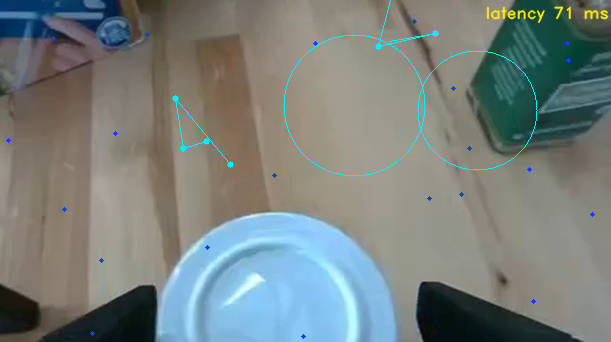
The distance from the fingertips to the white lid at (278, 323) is 0.027 meters.
